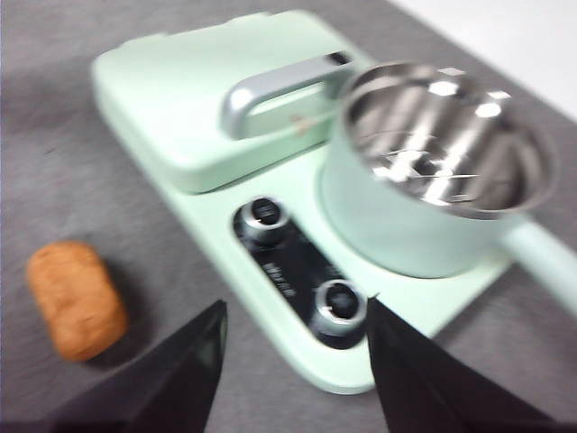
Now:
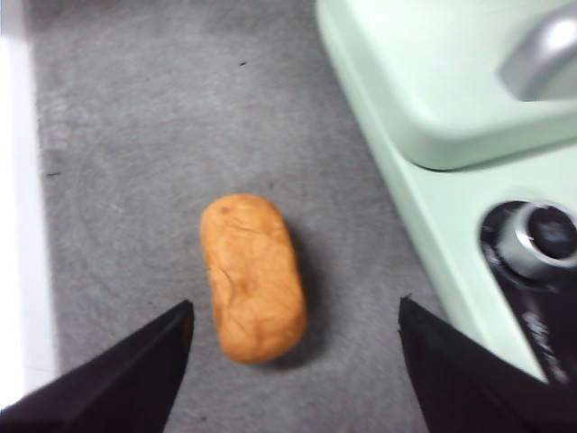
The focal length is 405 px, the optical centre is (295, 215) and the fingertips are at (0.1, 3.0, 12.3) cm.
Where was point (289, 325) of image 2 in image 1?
[108, 318]
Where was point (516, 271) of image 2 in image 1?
[256, 241]
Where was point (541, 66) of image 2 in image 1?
[236, 117]
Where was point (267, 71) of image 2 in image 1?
[71, 154]
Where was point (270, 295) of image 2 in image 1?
[88, 301]
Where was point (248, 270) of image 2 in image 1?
[68, 289]
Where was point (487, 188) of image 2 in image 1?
[233, 198]
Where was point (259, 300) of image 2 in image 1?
[80, 306]
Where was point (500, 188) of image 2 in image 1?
[242, 196]
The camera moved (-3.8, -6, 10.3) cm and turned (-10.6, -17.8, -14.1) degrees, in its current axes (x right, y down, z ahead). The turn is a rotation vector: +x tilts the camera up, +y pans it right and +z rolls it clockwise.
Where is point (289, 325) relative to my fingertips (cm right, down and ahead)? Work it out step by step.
Match in image 1: (108, 318)
Lens distortion: small
Corrected for the turn = (108, 318) rotated by (10.6, 17.8, 14.1) degrees = (238, 207)
Disparity in y = 207 − 325 = -118 px
Pixels from centre = 207 − 215 = -8 px
Depth = (focal length × move down − pixels from centre × move ahead) ÷ disparity = (405 × (-6) − (-8) × 10.3) ÷ (-118) = (-2430 − (-82.4)) ÷ (-118) = -2347.6 ÷ (-118) = 19.9 cm
Right of the camera = (x − centre x) × depth ÷ focal length = (289 − 295) × 19.9 ÷ 405 = -0.3 cm
Down from the camera = (y − centre y) × depth ÷ focal length = (325 − 215) × 19.9 ÷ 405 = 5.4 cm
Offset = (right, down, depth) − fingertips = (-0.3, 5.4, 19.9) − (0.1, 3.0, 12.3) = (-0.4, 2.4, 7.6) cm
Would the fingertips close on that exact spot? no
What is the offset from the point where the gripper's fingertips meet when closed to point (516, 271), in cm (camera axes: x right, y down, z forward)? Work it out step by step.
Match in image 1: (256, 241)
Lens distortion: small
Corrected for the turn = (256, 241) rotated by (10.6, 17.8, 14.1) degrees = (387, 171)
Disparity in x = 387 − 516 = -129 px
Pixels from centre = 387 − 295 = 92 px
Depth = (focal length × move right − pixels from centre × move ahead) ÷ disparity = (405 × (-3.8) − 92 × 10.3) ÷ (-129) = (-1539 − 947.6) ÷ (-129) = -2486.6 ÷ (-129) = 19.3 cm
Right of the camera = (x − centre x) × depth ÷ focal length = (516 − 295) × 19.3 ÷ 405 = 10.5 cm
Down from the camera = (y − centre y) × depth ÷ focal length = (271 − 215) × 19.3 ÷ 405 = 2.7 cm
Offset = (right, down, depth) − fingertips = (10.5, 2.7, 19.3) − (0.1, 3.0, 12.3) = (10.4, -0.3, 7.0) cm
Would the fingertips close on that exact spot? no
